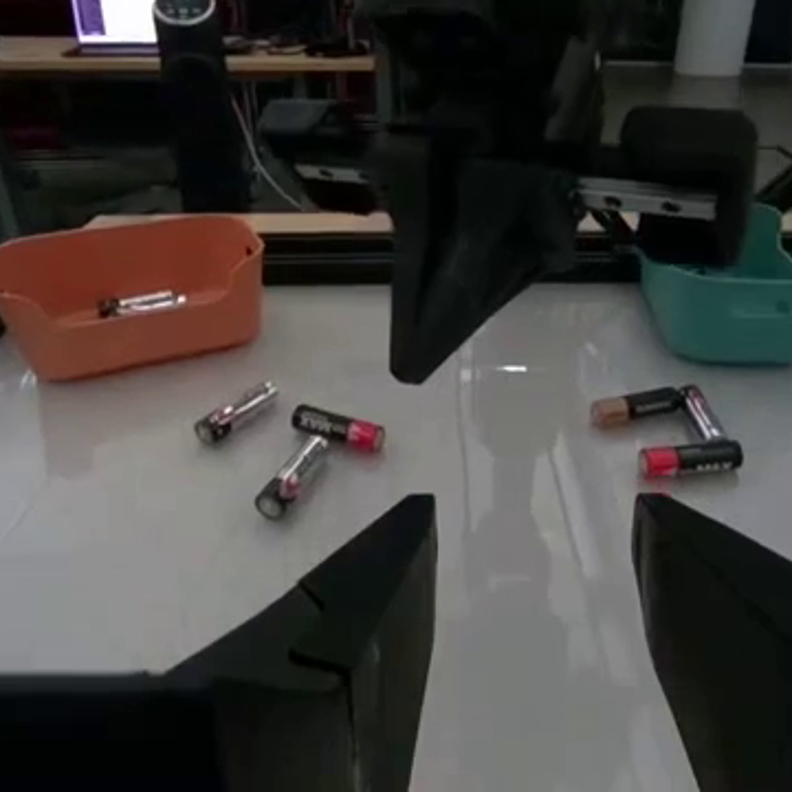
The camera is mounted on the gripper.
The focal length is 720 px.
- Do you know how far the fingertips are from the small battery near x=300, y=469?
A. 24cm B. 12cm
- A
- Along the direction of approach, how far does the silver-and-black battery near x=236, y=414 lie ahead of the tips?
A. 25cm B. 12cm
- A
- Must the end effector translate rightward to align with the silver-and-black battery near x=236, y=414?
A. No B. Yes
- A
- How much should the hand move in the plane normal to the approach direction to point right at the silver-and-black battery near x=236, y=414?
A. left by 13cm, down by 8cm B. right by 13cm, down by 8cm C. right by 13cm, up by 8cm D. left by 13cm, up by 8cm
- A
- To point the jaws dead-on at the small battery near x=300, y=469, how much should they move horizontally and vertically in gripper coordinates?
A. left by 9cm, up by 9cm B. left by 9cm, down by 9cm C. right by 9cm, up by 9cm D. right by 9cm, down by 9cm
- B
